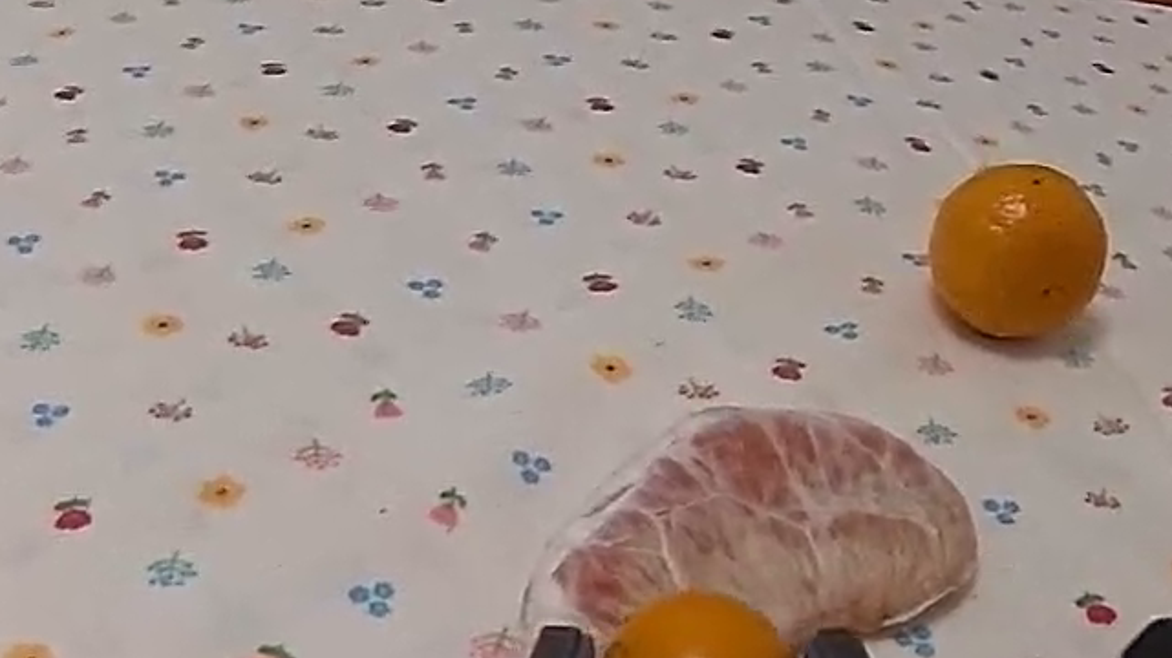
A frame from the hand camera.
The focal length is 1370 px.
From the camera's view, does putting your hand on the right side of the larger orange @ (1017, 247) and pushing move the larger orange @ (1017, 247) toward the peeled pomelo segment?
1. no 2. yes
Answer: 2
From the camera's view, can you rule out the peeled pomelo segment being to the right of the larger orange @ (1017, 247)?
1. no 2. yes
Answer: 2
